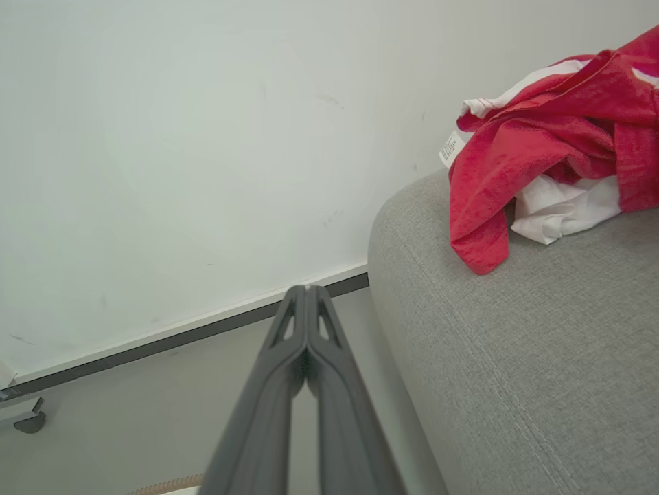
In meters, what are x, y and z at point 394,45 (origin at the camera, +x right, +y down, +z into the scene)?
(0.106, -0.337, 0.587)

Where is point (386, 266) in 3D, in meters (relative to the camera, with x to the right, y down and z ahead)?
(0.066, 0.022, 0.398)

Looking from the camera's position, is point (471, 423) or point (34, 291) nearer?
point (471, 423)

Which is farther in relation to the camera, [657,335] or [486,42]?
[486,42]

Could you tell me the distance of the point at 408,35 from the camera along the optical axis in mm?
583

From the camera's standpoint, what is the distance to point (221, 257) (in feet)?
2.421

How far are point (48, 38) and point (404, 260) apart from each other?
0.644 metres

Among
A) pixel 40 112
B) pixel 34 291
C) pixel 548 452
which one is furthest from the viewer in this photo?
pixel 34 291

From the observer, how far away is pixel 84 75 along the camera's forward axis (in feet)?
1.769

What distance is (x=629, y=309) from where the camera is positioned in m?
0.200

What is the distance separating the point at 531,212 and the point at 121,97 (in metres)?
0.632

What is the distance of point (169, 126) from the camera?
59.6 cm

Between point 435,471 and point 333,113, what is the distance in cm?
60.1

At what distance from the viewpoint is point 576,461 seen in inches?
6.48

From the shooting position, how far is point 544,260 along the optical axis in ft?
0.838

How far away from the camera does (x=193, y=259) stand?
0.729m

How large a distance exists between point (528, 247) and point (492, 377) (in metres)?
0.110

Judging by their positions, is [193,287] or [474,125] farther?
[193,287]

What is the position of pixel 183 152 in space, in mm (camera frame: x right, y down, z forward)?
(-272, -175, 621)

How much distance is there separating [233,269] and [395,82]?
0.497m

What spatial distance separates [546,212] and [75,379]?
112.0 cm

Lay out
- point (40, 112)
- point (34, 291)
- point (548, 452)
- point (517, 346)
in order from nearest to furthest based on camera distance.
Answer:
point (548, 452) < point (517, 346) < point (40, 112) < point (34, 291)

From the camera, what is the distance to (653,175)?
22.9cm
